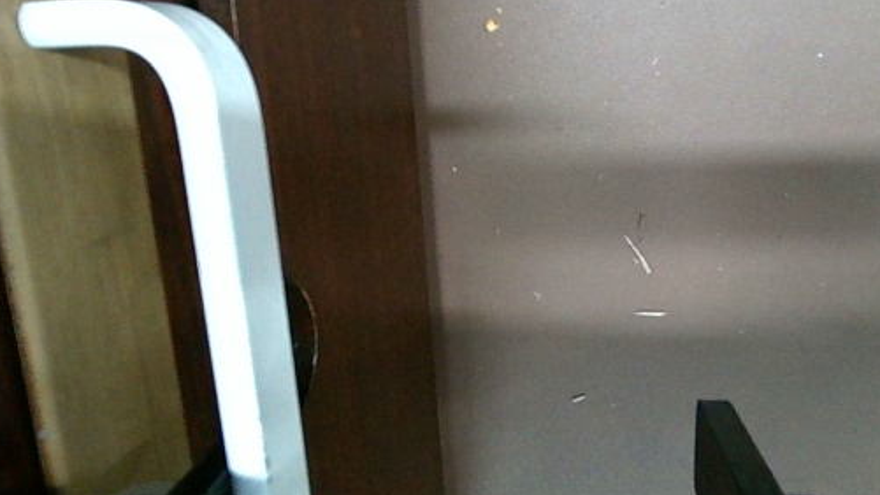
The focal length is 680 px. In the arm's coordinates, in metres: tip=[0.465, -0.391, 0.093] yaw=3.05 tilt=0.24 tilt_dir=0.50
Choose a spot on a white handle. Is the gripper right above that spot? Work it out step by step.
White handle: pixel (220, 258)
Where the gripper would land: (560, 271)
Error right in the image ≈ -0.026 m
Error up in the image ≈ 0.061 m
Image right, in the arm's axes = (cos(yaw), sin(yaw)) = (cos(3.05), sin(3.05)) = (-0.996, 0.091)
Image up, in the arm's axes = (-sin(yaw), cos(yaw)) = (-0.091, -0.996)
Move = error right × image right + error up × image up = -0.026 × (-0.996, 0.091) + 0.061 × (-0.091, -0.996) = (0.020, -0.063) m
Target = tip + move = (0.465, -0.391) + (0.020, -0.063) = (0.485, -0.454) m
Distance to move = √(0.020² + (-0.063)²) = 0.066 m
Lined up (within 0.02 m)? 0.066 ≥ 0.02, so no
